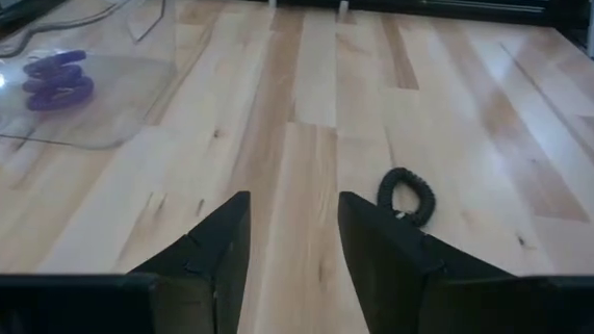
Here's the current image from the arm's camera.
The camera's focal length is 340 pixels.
Am I, at my fingertips, closer than 21 cm to the purple spring keychain @ <59, 85>?
[a] No
[b] Yes
Answer: [a]
